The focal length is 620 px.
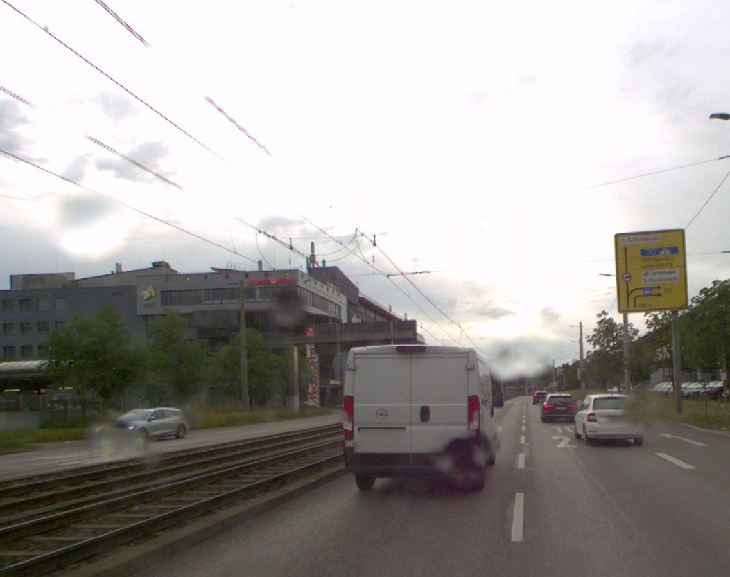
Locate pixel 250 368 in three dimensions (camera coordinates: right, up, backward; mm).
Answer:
(-9533, -7053, -57007)

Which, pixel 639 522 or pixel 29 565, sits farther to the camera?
pixel 639 522

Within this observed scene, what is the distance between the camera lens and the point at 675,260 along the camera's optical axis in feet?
89.6

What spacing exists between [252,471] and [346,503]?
220 inches

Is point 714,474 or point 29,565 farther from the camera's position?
point 714,474

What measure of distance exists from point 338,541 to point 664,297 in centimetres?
2551

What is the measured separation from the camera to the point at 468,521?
6751 mm

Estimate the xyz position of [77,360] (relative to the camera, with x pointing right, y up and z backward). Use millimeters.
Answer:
(-14924, -4092, -37102)

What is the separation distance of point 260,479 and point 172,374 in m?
36.9

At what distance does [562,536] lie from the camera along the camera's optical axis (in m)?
5.89

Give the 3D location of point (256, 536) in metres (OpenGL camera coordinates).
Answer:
(-1.12, -2.59, -6.66)

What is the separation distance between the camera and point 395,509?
25.8 ft

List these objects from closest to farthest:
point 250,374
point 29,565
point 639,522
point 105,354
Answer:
point 29,565, point 639,522, point 105,354, point 250,374

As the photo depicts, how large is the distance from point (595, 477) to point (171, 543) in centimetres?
687

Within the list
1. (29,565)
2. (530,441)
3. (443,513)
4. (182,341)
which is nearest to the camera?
(29,565)

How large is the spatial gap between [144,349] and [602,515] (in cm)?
3755

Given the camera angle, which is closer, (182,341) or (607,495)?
(607,495)

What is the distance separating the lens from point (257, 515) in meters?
7.74

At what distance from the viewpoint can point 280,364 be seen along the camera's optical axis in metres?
66.2

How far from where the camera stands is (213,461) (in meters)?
15.3

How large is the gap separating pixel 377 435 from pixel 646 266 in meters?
23.5

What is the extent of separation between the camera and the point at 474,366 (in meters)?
8.41

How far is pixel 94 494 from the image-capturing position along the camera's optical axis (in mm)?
10460
